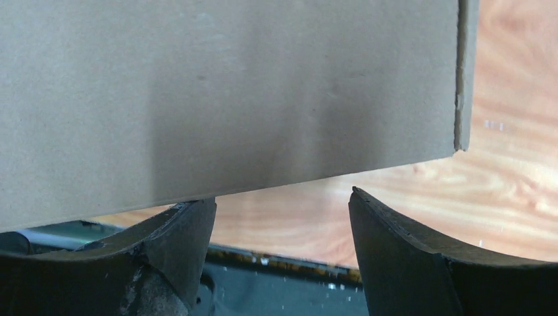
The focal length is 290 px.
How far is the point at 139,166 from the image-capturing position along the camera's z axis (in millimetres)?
107

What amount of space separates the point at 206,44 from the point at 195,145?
36mm

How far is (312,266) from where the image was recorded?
0.21 meters

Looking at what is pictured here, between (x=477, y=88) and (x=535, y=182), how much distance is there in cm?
8.1

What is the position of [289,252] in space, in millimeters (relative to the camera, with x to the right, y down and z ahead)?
(3, 64, 199)

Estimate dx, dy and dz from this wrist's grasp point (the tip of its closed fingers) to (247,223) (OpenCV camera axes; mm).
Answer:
(-23, 25, 41)

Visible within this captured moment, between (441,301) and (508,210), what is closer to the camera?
(441,301)

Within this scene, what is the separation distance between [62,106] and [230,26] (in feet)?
0.22

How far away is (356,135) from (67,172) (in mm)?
110

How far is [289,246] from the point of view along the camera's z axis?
0.20m

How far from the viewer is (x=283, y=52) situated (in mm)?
102

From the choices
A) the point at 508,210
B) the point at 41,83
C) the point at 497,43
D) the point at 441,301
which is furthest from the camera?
the point at 508,210

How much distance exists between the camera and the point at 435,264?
0.07 metres

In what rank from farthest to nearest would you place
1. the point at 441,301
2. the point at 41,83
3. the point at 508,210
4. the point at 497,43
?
the point at 508,210 → the point at 497,43 → the point at 41,83 → the point at 441,301

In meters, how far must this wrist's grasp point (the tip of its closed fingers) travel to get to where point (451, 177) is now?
0.12

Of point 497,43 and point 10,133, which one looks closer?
point 10,133

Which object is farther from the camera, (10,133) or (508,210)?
(508,210)

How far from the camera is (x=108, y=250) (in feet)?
0.23

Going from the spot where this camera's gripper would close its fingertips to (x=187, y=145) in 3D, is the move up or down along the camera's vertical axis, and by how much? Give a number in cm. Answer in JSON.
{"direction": "up", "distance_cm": 2.3}

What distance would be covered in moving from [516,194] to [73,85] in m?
0.25

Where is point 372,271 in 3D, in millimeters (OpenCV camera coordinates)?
(34, 43, 110)

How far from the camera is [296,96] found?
106 mm

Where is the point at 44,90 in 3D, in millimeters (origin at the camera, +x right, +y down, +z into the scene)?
(-85, -25, 99)

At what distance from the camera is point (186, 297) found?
10.6cm

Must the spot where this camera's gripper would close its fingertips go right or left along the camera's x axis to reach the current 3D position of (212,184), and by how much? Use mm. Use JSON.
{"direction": "left", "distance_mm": 27}

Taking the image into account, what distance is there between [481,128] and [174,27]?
178mm

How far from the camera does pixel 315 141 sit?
110 millimetres
